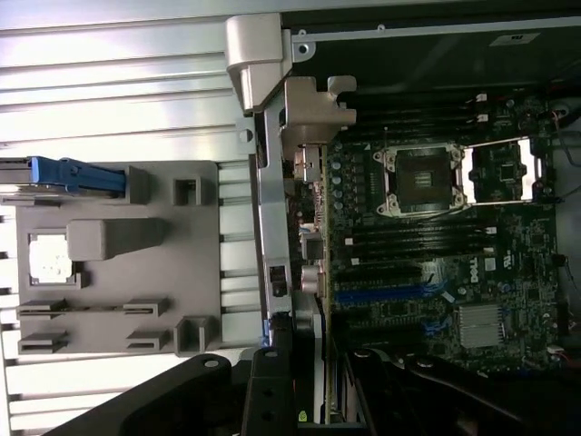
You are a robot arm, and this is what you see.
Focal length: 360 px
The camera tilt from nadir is 1 degree.
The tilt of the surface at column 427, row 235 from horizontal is 3 degrees.
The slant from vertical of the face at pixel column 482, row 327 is 87 degrees.
